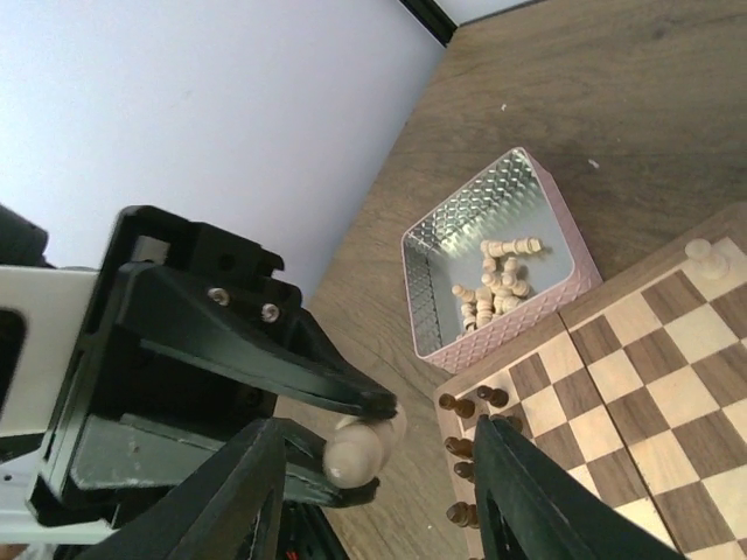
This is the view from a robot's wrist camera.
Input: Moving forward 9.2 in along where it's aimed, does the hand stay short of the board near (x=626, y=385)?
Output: No
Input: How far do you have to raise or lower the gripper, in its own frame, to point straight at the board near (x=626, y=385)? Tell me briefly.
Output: Shift 4.9 in down.
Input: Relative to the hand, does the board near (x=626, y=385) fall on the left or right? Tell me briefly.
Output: Right, as far as I can tell.
